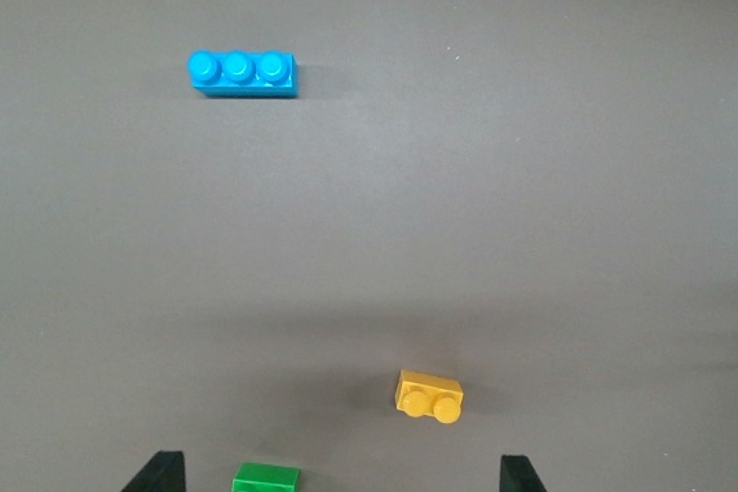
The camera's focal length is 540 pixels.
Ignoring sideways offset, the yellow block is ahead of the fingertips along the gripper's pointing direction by 353 millimeters.
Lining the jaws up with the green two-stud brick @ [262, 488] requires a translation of 107 millimeters to the left and 195 millimeters down.
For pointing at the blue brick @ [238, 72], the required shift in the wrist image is up.
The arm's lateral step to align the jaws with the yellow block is 55 millimeters to the right.
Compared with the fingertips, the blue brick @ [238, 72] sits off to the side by 116 millimeters to the left.
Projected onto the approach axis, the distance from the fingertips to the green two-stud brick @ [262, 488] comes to 353 millimeters.
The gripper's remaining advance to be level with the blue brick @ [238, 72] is 334 millimeters.
